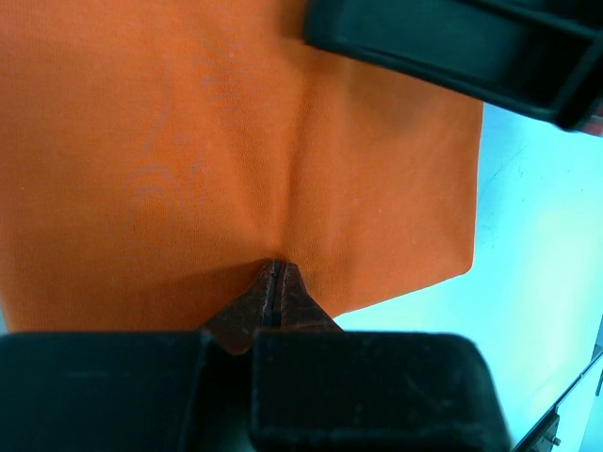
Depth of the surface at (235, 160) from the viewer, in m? ~0.124m
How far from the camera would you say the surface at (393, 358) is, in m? ~0.033m
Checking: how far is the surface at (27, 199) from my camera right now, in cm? ~9.3cm
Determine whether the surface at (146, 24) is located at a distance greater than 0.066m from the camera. Yes
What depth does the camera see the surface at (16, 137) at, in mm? ~89mm
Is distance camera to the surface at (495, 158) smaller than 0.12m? No
